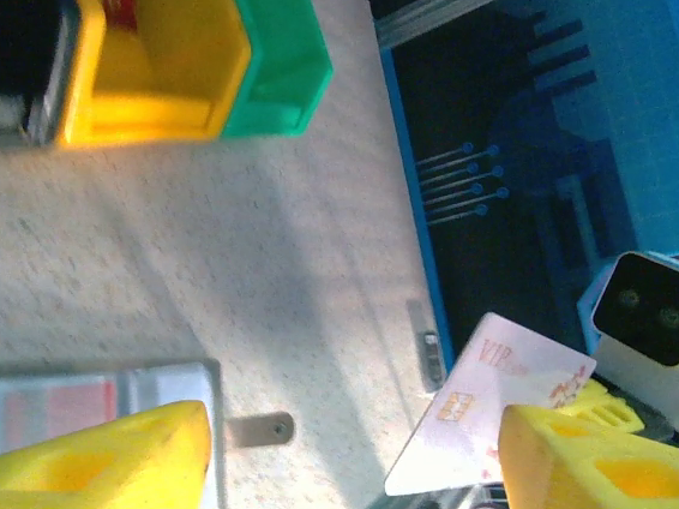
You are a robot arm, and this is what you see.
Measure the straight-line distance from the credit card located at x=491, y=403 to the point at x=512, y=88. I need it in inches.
29.0 in
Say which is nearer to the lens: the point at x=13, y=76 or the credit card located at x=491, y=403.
The credit card located at x=491, y=403
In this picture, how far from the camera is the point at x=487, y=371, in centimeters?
12.9 cm
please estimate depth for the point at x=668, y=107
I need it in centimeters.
64.5 cm
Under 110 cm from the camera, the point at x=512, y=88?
Yes
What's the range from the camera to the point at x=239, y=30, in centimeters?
29.8 cm
